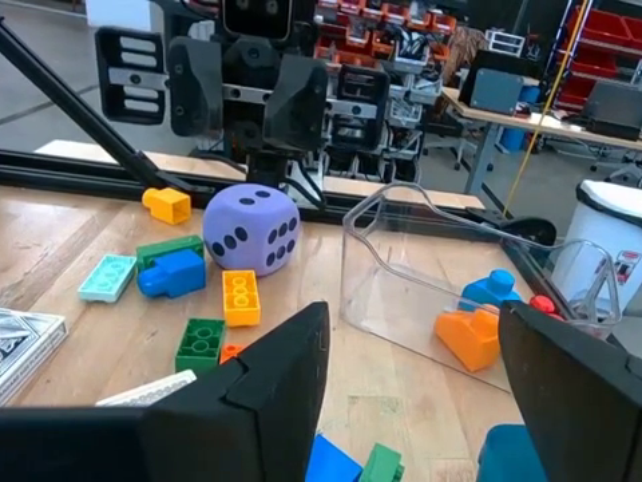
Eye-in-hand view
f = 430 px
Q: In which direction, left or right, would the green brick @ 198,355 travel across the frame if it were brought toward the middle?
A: right
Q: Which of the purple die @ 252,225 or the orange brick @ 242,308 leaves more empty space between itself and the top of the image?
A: the orange brick
